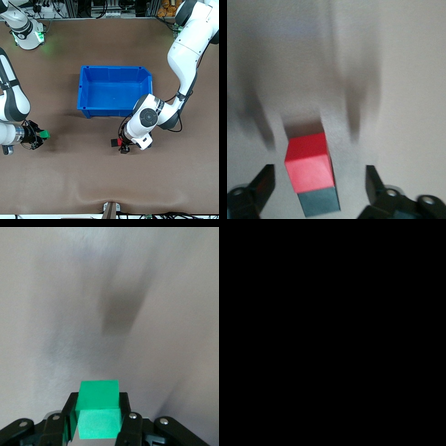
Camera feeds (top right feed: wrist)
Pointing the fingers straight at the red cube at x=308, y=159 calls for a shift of 0.7cm to the left and 2.9cm up.
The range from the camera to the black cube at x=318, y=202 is 14.7cm.
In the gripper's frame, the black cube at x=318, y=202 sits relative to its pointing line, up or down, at 1.2cm down.
